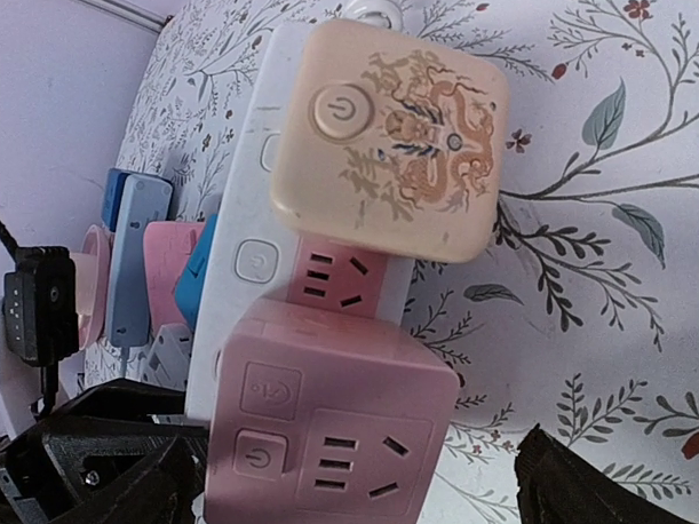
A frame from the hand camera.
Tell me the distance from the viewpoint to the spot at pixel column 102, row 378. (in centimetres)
49 centimetres
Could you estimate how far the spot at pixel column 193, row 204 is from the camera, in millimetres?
331 millimetres
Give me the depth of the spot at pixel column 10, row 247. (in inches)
6 inches
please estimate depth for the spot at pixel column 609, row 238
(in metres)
0.12 metres
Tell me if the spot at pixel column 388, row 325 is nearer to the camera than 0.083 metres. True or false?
False
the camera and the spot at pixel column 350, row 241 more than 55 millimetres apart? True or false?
True
